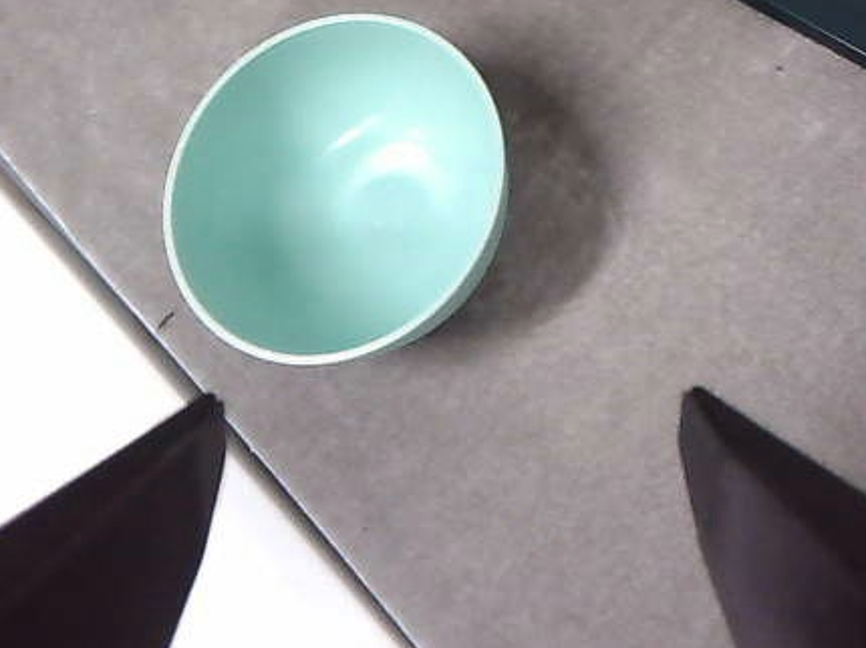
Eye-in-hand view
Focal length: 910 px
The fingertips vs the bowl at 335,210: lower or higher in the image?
lower
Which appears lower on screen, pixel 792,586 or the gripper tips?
pixel 792,586
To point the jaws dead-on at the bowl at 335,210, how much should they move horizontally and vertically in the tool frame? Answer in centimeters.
4.5 cm left and 5.7 cm down
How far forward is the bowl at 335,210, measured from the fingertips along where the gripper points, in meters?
0.220 m
